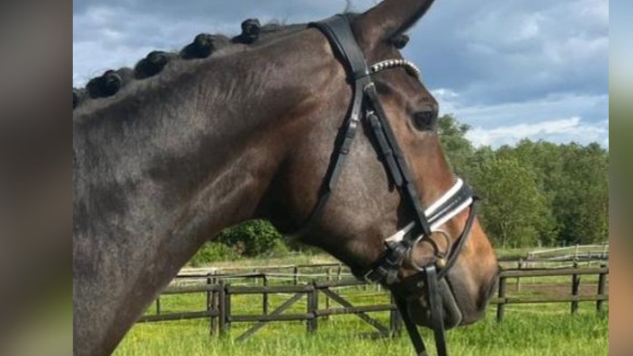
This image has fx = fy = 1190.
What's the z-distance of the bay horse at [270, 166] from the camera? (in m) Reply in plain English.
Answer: In camera coordinates, the bay horse at [270, 166] has a depth of 2.58 metres.
